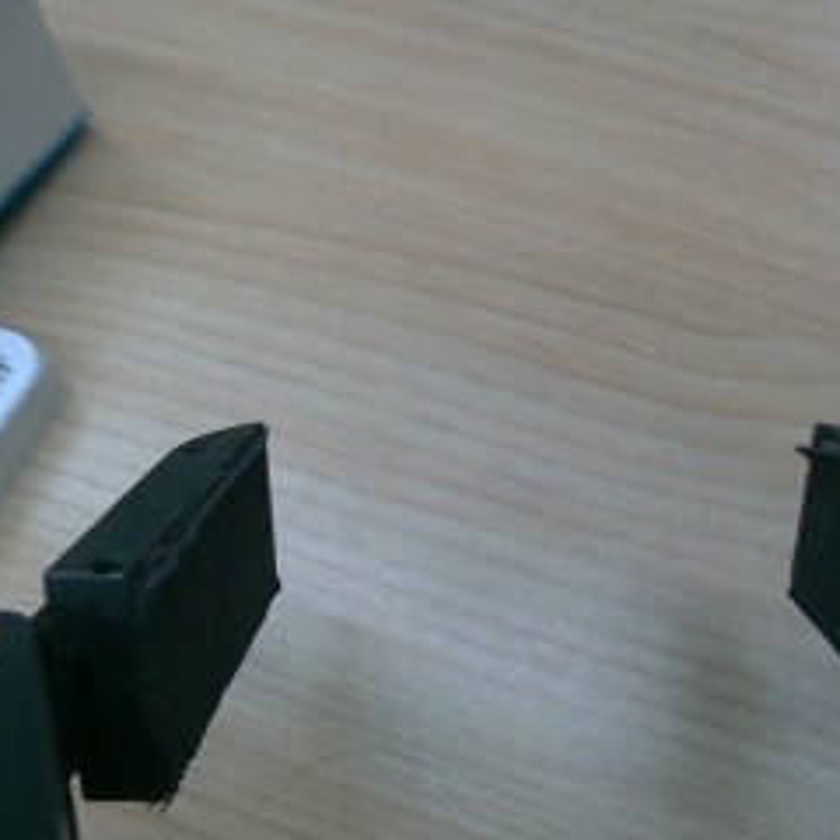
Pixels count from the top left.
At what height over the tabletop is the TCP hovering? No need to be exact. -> The tips are 2 centimetres up.
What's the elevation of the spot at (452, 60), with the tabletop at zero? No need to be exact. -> Its height is 0 centimetres.
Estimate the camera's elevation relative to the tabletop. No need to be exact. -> The camera is at 12 centimetres.
